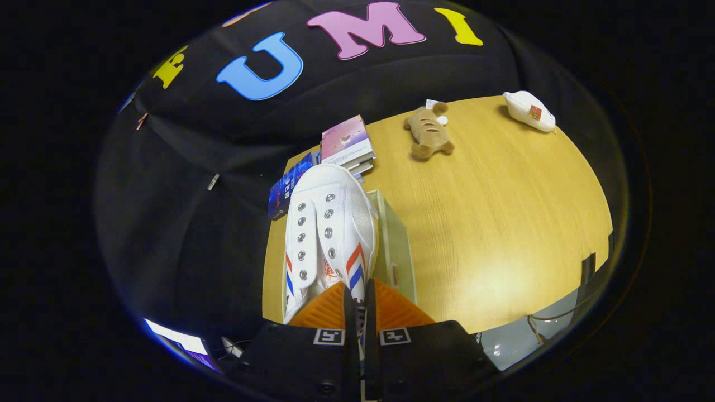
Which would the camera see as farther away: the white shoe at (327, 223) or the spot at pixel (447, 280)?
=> spot at pixel (447, 280)
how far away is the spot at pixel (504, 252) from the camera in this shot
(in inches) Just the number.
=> 11.0
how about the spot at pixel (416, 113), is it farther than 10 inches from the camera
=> Yes
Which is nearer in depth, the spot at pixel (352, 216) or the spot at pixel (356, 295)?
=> spot at pixel (356, 295)
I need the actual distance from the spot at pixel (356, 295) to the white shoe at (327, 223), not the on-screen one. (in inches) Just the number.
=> 2.6
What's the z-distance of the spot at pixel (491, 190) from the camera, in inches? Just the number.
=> 14.0
